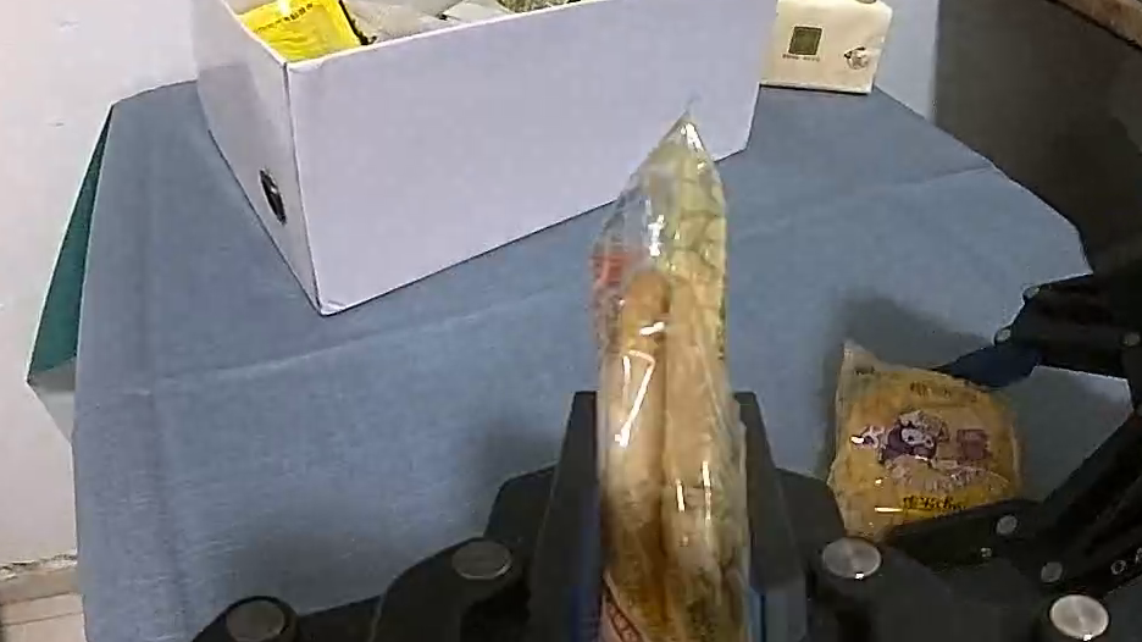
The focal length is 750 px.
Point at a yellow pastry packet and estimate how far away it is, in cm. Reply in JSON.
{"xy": [674, 389], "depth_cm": 10.6}
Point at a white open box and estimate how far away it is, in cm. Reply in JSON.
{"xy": [484, 133], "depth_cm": 31.7}
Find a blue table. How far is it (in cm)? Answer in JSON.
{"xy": [289, 426], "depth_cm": 25.4}
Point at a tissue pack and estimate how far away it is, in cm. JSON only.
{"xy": [820, 36], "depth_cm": 54.2}
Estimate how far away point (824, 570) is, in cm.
7.6
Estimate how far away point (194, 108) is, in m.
0.431
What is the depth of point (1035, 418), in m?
0.312
